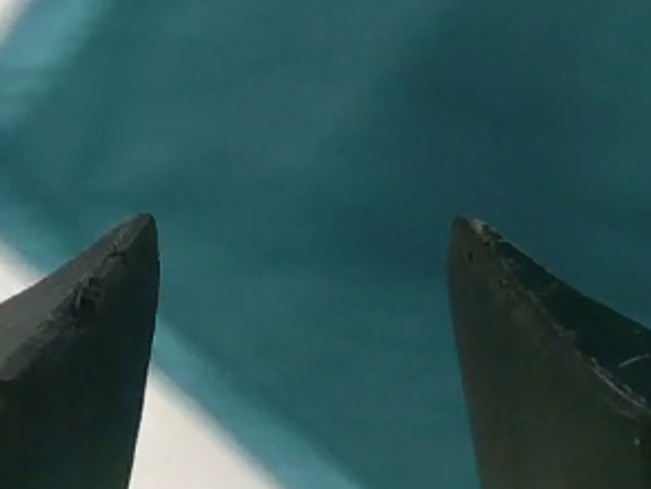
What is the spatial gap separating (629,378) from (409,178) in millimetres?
142

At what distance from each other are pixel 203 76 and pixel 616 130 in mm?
109

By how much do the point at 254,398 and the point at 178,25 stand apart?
0.349 ft

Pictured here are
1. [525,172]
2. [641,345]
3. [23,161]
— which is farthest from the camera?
[23,161]

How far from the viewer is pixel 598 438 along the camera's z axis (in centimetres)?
7.8

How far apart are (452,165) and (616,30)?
2.01 inches

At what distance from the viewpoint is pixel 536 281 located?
0.12 m

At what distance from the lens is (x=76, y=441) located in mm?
104

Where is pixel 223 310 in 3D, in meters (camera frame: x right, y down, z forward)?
(-0.029, 0.018, 0.247)

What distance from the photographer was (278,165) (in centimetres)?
23.4

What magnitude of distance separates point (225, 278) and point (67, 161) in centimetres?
6.0

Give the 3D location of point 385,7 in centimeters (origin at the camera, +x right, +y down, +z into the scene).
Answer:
(1.5, -6.1, 21.8)

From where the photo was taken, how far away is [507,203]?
217 mm

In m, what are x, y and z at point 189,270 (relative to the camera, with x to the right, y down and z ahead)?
(-0.038, 0.007, 0.248)

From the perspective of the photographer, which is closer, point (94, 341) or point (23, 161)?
point (94, 341)

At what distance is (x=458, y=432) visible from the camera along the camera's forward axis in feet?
0.76

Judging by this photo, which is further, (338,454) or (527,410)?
(338,454)

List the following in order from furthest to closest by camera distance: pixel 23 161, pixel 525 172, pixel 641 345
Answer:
pixel 23 161 > pixel 525 172 > pixel 641 345

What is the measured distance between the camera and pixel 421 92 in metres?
0.22

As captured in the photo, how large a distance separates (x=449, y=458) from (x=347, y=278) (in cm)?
5.3

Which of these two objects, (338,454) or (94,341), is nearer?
(94,341)

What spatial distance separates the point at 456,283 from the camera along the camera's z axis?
0.496 ft

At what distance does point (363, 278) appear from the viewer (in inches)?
9.13
